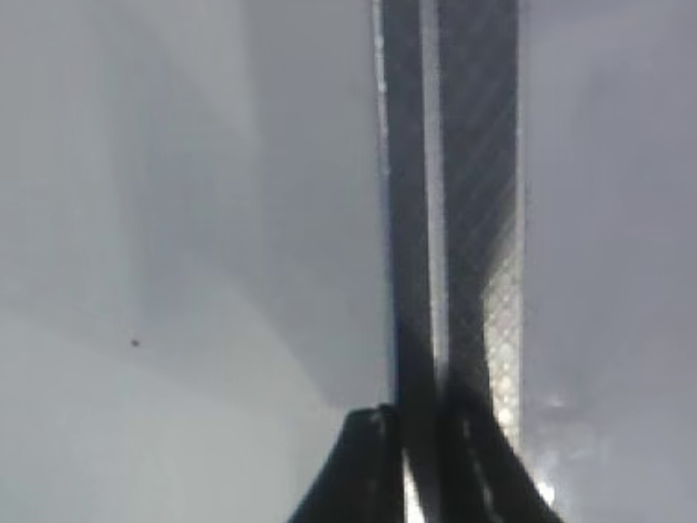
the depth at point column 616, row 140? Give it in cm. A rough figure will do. 11 centimetres
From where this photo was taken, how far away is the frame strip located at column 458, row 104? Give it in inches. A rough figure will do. 4 inches
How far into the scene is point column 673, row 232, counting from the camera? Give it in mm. 111 millimetres
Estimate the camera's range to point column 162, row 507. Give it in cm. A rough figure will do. 13 centimetres
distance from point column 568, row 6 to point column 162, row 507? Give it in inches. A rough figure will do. 3 inches
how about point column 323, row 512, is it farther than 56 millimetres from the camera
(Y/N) Y
